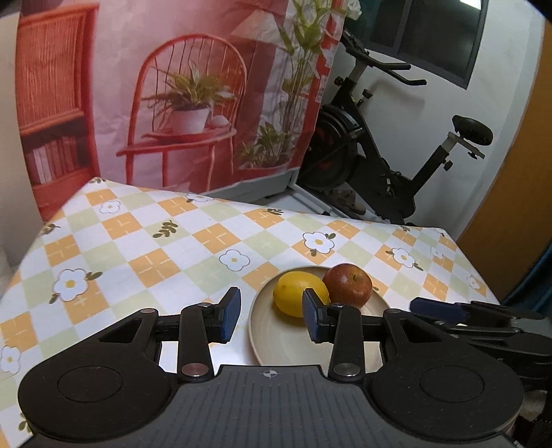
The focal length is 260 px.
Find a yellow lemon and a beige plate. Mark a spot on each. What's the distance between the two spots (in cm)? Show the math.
Yellow lemon: pixel (292, 283), depth ~ 28.8 cm
Beige plate: pixel (278, 336), depth ~ 28.0 cm
Gap across the image ~ 6.4 cm
Depth gap = 28.8 - 28.0 = 0.8 cm
Straight-line distance = sqrt(gap across the image**2 + depth gap**2) = sqrt(6.4**2 + 0.8**2) = 6.4 cm
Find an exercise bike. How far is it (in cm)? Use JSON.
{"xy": [332, 162], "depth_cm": 134.2}
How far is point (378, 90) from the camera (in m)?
1.26
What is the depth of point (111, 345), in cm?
6.3
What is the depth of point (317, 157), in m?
1.38
